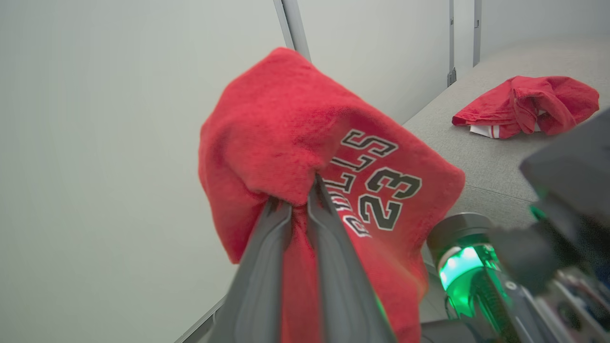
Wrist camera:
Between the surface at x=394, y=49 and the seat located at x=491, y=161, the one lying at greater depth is the surface at x=394, y=49.
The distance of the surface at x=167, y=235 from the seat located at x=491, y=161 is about 67.1cm.
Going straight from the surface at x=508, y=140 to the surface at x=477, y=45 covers 126.0cm.
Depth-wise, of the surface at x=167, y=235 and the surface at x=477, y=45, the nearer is the surface at x=167, y=235.
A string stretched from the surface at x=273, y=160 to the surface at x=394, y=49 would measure 108.0cm.
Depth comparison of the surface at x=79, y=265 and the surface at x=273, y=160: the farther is the surface at x=79, y=265.
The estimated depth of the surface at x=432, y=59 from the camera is 122.3cm.
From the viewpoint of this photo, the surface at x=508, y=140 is 41.5cm away.
